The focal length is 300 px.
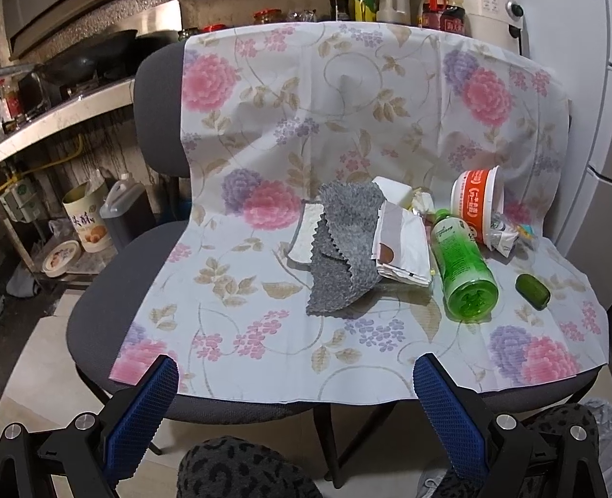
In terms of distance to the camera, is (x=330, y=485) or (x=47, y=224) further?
(x=47, y=224)

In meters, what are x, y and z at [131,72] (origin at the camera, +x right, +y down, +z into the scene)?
(-0.576, -0.617, 0.755)

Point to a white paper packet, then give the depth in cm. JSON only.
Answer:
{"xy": [404, 249], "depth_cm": 35.0}

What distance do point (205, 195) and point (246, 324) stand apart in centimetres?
29.8

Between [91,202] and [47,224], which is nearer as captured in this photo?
[91,202]

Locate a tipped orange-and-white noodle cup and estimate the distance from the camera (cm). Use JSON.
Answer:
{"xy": [477, 202], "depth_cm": 39.9}

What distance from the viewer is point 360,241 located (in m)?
0.373

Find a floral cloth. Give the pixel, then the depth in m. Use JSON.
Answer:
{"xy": [273, 149], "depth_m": 0.472}

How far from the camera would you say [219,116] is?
1.494ft

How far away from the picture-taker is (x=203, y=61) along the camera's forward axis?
1.408ft

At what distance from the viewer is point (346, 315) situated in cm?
33.6

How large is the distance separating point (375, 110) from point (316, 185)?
16.7 cm

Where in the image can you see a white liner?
[610, 435]

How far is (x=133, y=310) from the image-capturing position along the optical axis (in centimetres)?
35.5

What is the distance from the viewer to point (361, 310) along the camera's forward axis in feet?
1.118

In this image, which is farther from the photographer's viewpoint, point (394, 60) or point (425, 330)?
point (394, 60)

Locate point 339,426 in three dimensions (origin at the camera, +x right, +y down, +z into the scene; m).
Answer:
(0.088, 0.436, 0.645)

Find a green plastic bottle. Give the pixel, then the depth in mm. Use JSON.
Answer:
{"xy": [462, 265], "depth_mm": 319}

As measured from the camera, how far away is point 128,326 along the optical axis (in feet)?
1.097

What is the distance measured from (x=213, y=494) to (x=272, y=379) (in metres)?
0.130

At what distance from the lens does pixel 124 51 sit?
63.8 cm

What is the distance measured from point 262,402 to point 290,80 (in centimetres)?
45.0

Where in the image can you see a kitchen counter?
(46, 130)
